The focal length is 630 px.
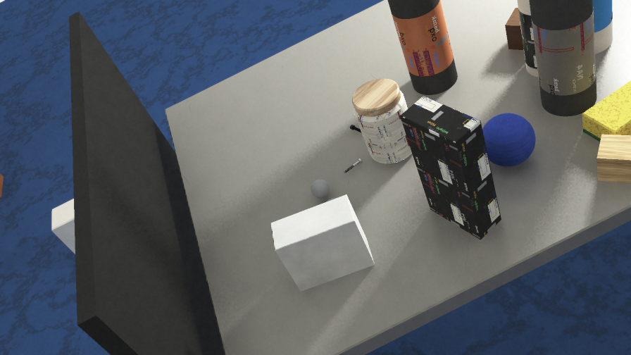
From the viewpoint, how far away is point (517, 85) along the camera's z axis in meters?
0.981

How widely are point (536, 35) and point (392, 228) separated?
1.059 feet

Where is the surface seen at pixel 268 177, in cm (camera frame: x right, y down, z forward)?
(-7.7, -0.1, 103.2)

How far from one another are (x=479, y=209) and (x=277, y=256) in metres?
0.299

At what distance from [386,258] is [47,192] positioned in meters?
2.298

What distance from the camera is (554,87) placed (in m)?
0.874

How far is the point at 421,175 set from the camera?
32.09 inches

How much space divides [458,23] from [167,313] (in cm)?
73.1

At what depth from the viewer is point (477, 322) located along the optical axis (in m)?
1.641

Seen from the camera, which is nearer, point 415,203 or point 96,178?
point 96,178

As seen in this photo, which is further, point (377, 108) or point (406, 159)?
point (406, 159)

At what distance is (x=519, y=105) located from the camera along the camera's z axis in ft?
3.117

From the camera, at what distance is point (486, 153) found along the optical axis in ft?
2.402

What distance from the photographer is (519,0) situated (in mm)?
904

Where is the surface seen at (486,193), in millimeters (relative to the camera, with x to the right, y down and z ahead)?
(210, 19, 769)

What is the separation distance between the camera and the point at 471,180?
2.418 ft

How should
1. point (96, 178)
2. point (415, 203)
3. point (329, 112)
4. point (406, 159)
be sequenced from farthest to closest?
point (329, 112)
point (406, 159)
point (415, 203)
point (96, 178)

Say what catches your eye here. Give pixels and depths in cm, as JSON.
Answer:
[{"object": "box", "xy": [453, 165], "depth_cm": 72.8}, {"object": "ball", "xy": [320, 188], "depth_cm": 93.6}]
